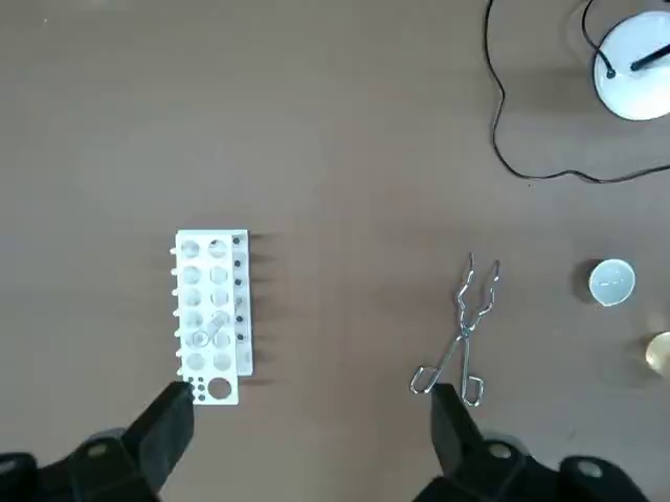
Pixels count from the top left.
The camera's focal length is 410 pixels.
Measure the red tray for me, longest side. Not visible.
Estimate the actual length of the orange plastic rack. Not found.
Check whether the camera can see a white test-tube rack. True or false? True.
